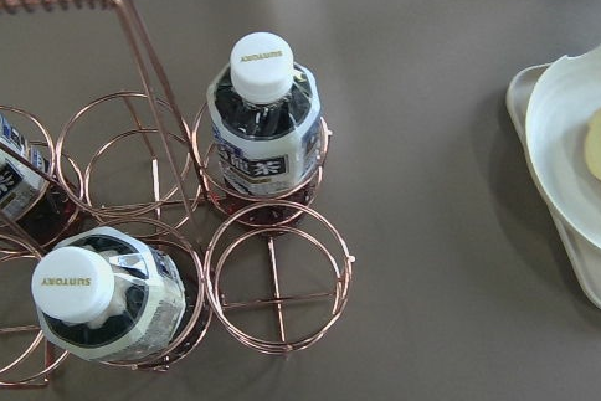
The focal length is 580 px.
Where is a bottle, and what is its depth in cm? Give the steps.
Position in the image: (109, 293)
Endpoints: (79, 356), (137, 241)
Span in pixels = √((137 - 79)² + (356 - 241)²) = 129 px
Actual span ≈ 5.9 cm
Distance = focal length × actual span / span in pixels = 580 × 5.9 / 129 = 26.5 cm
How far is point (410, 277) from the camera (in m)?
0.46
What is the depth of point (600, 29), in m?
0.54
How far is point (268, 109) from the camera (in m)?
0.29
